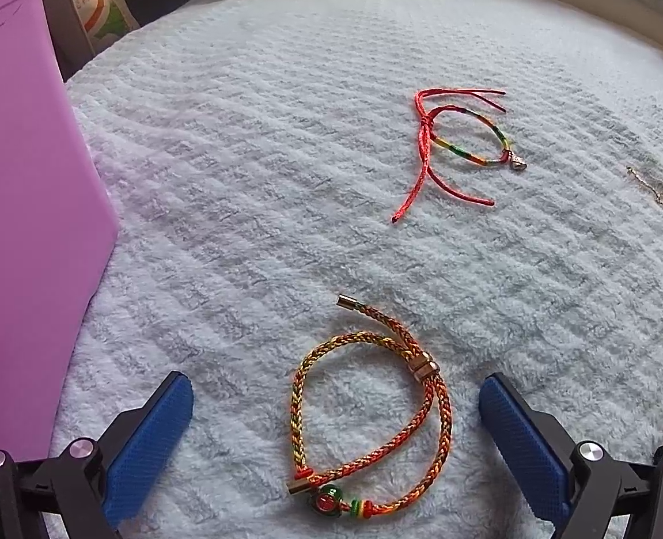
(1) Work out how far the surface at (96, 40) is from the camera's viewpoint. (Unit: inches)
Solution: ~17.3 inches.
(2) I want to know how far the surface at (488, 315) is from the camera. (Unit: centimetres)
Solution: ~11.6 centimetres.
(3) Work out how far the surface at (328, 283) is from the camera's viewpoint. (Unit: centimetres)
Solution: ~12.7 centimetres.
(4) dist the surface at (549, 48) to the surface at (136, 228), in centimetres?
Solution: ~45.0 centimetres.
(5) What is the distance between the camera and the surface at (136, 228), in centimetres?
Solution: ~15.1 centimetres.
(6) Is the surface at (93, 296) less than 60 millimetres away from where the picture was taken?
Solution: No.
